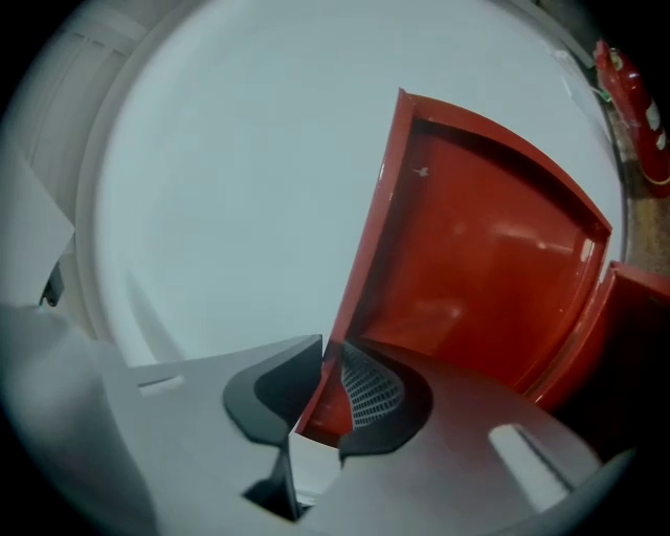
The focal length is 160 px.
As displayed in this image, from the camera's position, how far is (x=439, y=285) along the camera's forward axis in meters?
0.108

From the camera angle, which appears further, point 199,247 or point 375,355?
point 199,247

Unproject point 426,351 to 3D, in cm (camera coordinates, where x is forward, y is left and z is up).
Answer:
(11.8, -8.0, -7.7)

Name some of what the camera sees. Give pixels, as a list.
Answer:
- thin red lid [482,250]

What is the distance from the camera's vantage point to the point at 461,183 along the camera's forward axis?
0.312 feet

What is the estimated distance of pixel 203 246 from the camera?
0.348ft

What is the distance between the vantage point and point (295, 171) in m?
0.090

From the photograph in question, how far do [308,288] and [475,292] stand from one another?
5.40 inches

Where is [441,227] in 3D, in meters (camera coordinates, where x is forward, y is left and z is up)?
(0.102, -0.077, 0.027)

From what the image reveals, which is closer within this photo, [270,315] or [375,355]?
[375,355]

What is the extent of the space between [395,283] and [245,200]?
12.1 centimetres

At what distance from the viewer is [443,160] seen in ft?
0.308

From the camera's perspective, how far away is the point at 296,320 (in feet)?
0.368

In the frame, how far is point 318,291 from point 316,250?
1.09 inches

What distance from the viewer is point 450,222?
0.330ft

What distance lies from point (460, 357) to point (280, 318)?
170 millimetres

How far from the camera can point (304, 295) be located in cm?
10.7
